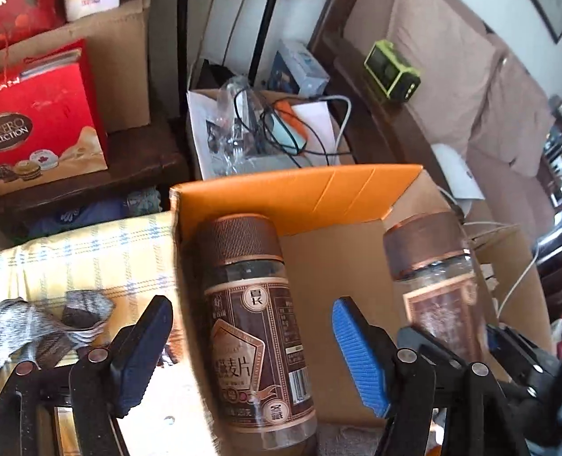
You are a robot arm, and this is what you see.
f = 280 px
1. How much farther from the viewer is point 331,36 than point 196,416? A rough figure will do.
It's 501 millimeters deeper.
2. How much farther from the viewer is point 253,114 than the cardboard box at 298,196? A rough figure will do.
It's 289 millimeters deeper.
3. From the cardboard box at 298,196, how far is point 196,416? A rough figure will do.
approx 194 millimeters
4. For this image, determine the depth of point 418,231. A rough figure will do.
Estimated at 167 millimeters.
